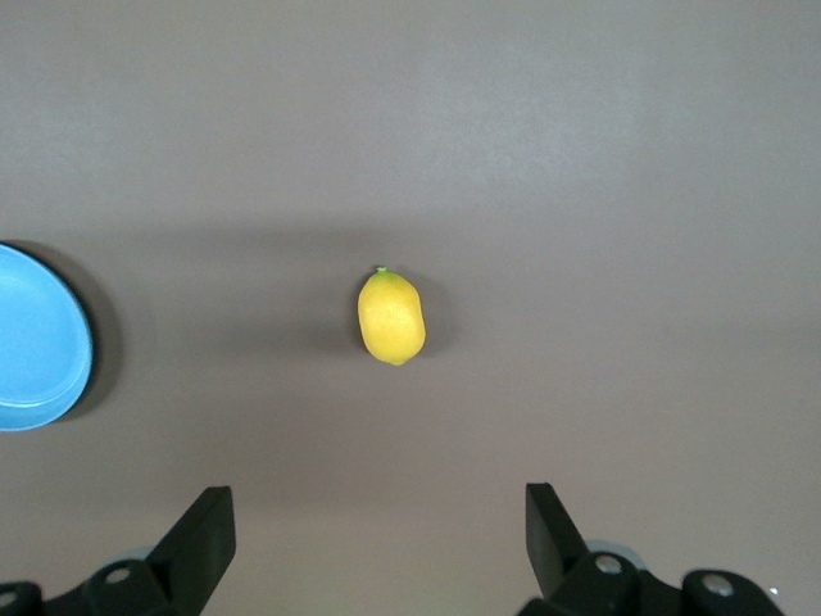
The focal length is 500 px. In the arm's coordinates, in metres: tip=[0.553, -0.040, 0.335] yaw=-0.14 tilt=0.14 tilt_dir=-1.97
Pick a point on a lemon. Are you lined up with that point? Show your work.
Lemon: at (391, 324)
Spot straight below the gripper: (409, 295)
Error right in the picture ~ -0.015 m
Error up in the picture ~ -0.023 m
Picture right, in the arm's axes = (cos(yaw), sin(yaw)) = (cos(-0.14), sin(-0.14)) = (0.990, -0.140)
Picture up, in the arm's axes = (-sin(yaw), cos(yaw)) = (0.140, 0.990)
Move = error right * picture right + error up * picture up = -0.015 * (0.990, -0.140) + (-0.023) * (0.140, 0.990) = (-0.018, -0.021) m
New position = tip + move = (0.553, -0.040) + (-0.018, -0.021) = (0.535, -0.061) m
Distance to move = sqrt((-0.018)**2 + (-0.021)**2) = 0.028 m
Lined up (within 0.02 m)? 0.028 >= 0.02, so no
